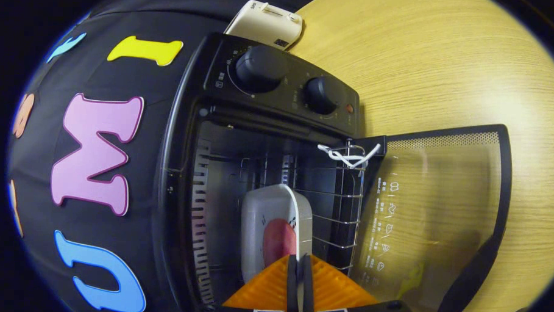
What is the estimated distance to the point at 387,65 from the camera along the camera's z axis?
0.628 ft

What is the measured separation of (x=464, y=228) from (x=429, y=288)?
7.8cm

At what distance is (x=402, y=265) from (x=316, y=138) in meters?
0.17

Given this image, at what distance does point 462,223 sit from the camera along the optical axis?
10.2cm

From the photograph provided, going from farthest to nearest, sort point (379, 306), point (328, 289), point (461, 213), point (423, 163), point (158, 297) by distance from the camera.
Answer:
point (158, 297)
point (423, 163)
point (461, 213)
point (328, 289)
point (379, 306)

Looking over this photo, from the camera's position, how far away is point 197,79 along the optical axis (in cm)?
10.9

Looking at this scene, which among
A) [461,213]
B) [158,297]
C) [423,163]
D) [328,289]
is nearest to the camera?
[328,289]

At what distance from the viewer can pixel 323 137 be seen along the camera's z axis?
0.16 m

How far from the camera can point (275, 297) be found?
0.08 metres

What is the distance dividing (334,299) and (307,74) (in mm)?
176

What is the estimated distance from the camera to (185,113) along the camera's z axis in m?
0.11

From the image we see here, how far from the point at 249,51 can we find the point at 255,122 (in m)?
0.06

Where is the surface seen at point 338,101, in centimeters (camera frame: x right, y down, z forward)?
(4.7, -5.0, 14.6)

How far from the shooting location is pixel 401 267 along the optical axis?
5.52 inches

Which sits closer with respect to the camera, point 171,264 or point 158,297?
point 171,264

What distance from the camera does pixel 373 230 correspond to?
0.18m

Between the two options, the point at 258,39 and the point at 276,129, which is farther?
the point at 258,39

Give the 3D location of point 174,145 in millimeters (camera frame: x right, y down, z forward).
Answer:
(-58, -8, 103)

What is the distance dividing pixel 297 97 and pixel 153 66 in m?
0.67

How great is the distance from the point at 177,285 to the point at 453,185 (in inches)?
9.03

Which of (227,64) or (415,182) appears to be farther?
(415,182)

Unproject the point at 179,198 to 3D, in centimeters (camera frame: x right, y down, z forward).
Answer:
(-5.6, 2.6, 10.1)

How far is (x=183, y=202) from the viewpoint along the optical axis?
10.2cm
